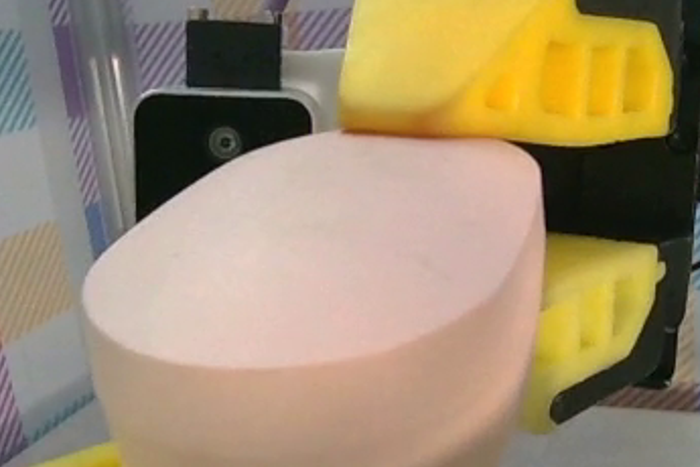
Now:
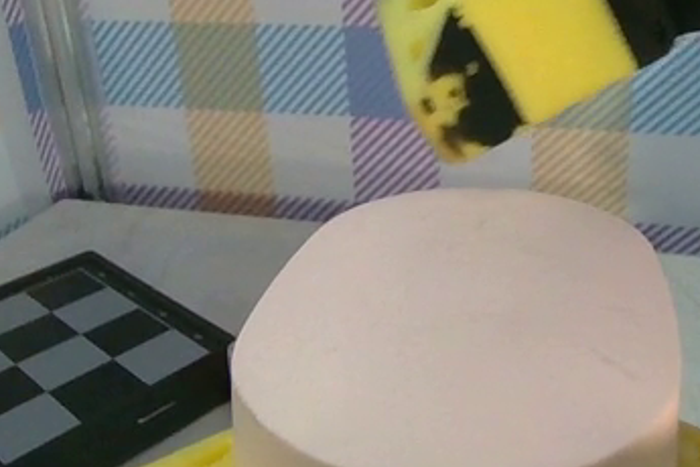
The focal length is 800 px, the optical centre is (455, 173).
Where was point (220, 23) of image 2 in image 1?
hidden
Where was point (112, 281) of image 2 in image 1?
hidden
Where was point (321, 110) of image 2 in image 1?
hidden
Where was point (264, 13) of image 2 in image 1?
hidden
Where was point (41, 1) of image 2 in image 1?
[116, 181]
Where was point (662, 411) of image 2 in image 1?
on the gripper
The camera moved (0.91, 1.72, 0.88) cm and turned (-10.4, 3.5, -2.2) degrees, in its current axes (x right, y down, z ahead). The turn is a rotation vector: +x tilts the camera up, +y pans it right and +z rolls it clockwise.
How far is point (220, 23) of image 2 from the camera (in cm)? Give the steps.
Match in image 1: hidden, so can't triangulate
Depth by eye ≈ 76.3 cm
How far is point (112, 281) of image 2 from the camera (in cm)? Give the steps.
Match in image 1: hidden, so can't triangulate
Depth by eye ≈ 55.4 cm
